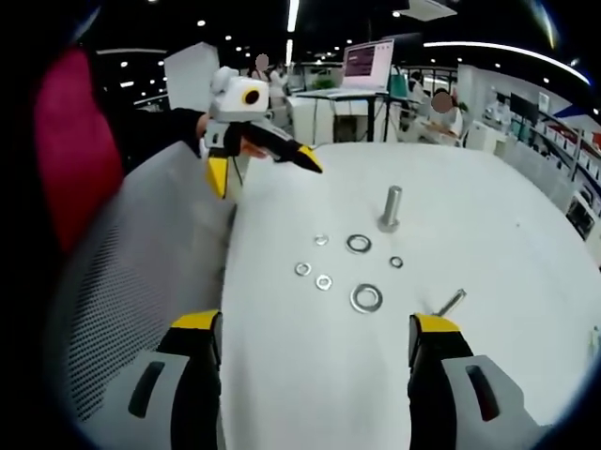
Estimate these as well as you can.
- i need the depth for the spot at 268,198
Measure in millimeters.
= 364
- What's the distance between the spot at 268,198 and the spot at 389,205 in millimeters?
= 216
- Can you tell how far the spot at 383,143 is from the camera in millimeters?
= 589
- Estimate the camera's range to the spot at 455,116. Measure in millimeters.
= 1335
